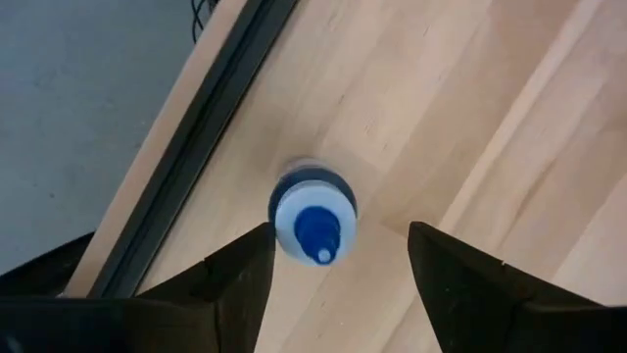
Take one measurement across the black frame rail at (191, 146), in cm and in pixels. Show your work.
Real size ≈ 2.1 cm
Endpoints: (174, 137), (210, 157)
Size in pixels = √((210 - 174)² + (157 - 137)²) = 41 px
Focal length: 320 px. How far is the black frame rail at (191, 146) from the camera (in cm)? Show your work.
Depth = focal length · real size / size in pixels = 320 · 2.1 / 41 = 16.4 cm
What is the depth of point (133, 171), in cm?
17.0
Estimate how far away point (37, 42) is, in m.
0.794
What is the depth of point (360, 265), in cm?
20.1
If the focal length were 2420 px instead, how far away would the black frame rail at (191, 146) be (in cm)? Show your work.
Depth = focal length · real size / size in pixels = 2420 · 2.1 / 41 = 124.0 cm
